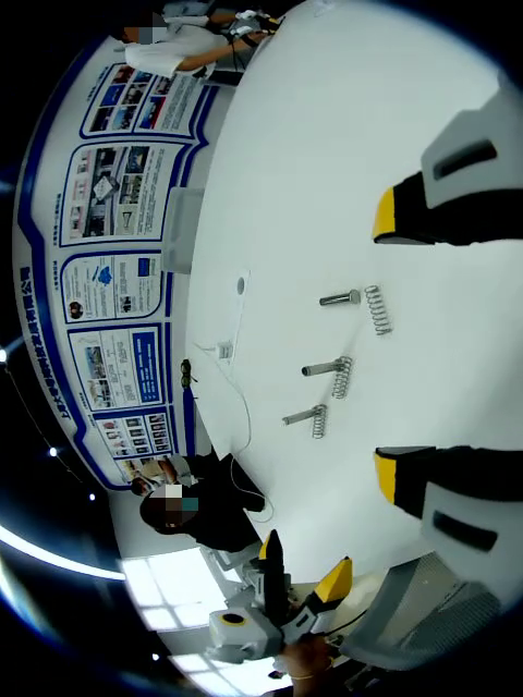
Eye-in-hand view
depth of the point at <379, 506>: 0.215 m
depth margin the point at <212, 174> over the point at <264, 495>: 0.235 m
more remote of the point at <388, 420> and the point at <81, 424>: the point at <81, 424>
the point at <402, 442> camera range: 0.199 m
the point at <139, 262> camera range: 1.768 m
